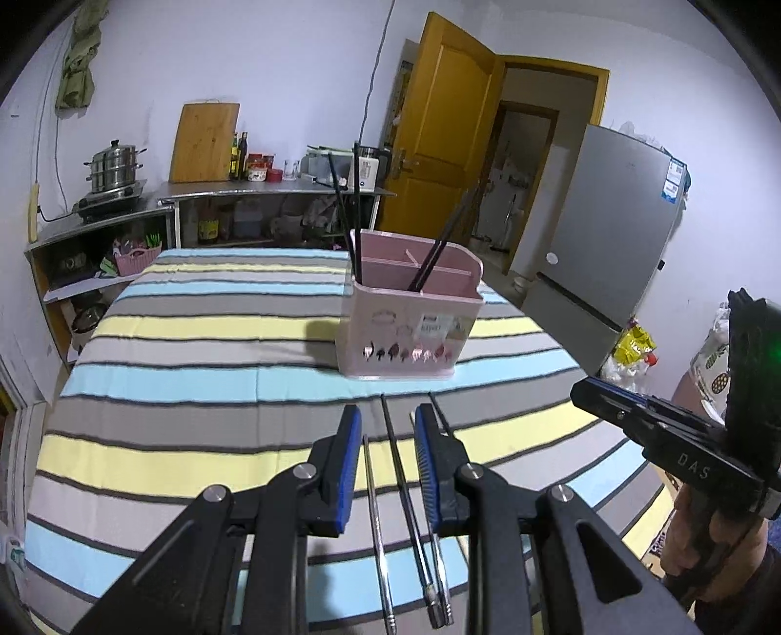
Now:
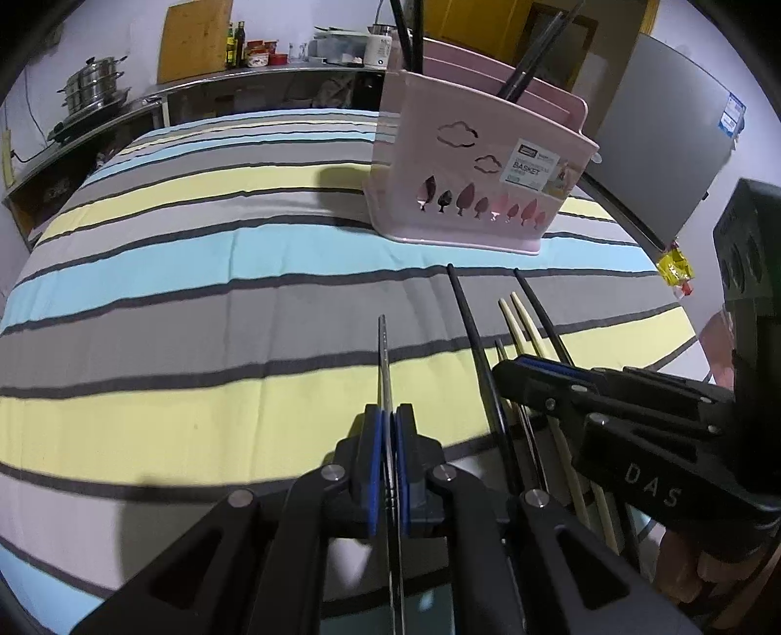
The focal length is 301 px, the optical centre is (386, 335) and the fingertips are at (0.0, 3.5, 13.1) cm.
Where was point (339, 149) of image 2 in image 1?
[320, 303]
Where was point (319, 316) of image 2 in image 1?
[307, 423]
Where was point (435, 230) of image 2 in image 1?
[377, 370]
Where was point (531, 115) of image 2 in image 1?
[427, 298]
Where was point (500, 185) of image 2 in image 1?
[415, 341]
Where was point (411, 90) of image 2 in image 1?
[355, 296]
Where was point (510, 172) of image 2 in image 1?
[420, 333]
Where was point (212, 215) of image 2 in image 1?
[240, 355]
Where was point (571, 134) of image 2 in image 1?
[460, 301]
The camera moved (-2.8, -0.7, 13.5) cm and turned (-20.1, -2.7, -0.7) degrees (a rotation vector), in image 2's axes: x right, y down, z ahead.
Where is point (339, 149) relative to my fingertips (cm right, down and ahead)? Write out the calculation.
Match in image 1: (320, 303)
Lens distortion: too large to triangulate
Depth ≈ 26.2 cm
Right of the camera ≈ -4.7 cm
Down from the camera ≈ -18.9 cm
Offset = (right, down, depth) - fingertips = (-4.7, -18.9, 26.2) - (0.0, 3.5, 13.1) = (-4.7, -22.4, 13.1) cm
Would the fingertips close on that exact spot? no
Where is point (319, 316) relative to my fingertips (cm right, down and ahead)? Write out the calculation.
Match in image 1: (307, 423)
Lens distortion: small
With the camera's turn undone = (307, 423) rotated by (20.1, 2.7, 0.7) degrees = (324, 314)
Parallax in x = 324 - 319 = 5 px, too small to triangulate
Depth ≈ 14.5 cm
Right of the camera = (x - centre x) × depth / focal length = (319 - 386) × 14.5 / 301 = -3.2 cm
Down from the camera = (y - centre y) × depth / focal length = (316 - 335) × 14.5 / 301 = -0.9 cm
Offset = (right, down, depth) - fingertips = (-3.2, -0.9, 14.5) - (0.0, 3.5, 13.1) = (-3.2, -4.4, 1.4) cm
Would the fingertips close on that exact spot? no
